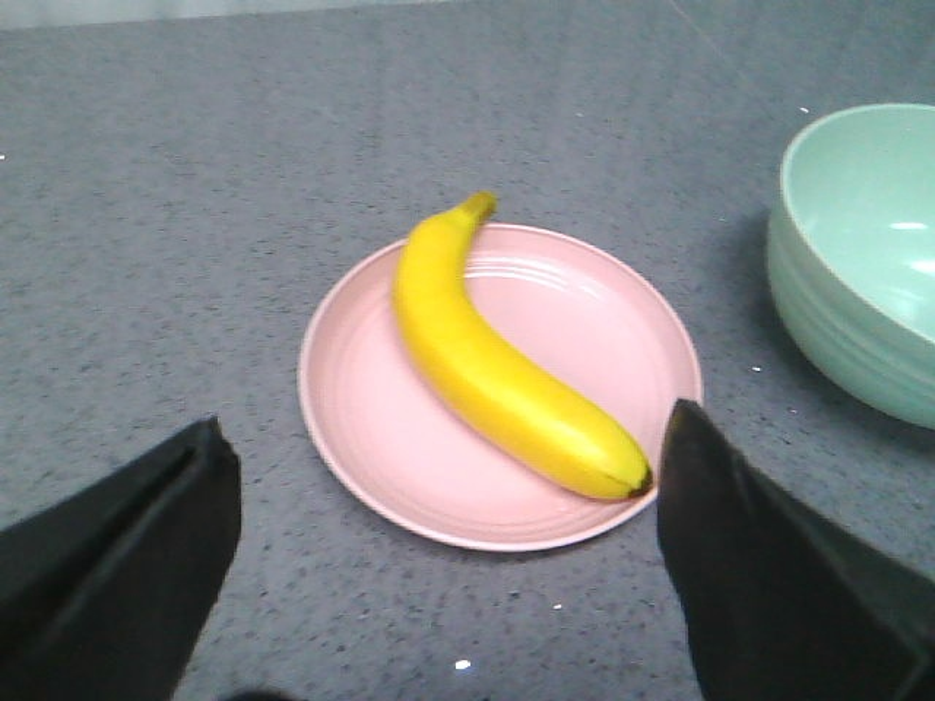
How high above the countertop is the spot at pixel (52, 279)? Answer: 0.000 m
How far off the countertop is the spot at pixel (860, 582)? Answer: 0.236 m
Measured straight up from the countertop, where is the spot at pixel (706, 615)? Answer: 0.207 m
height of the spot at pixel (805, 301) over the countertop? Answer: 0.069 m
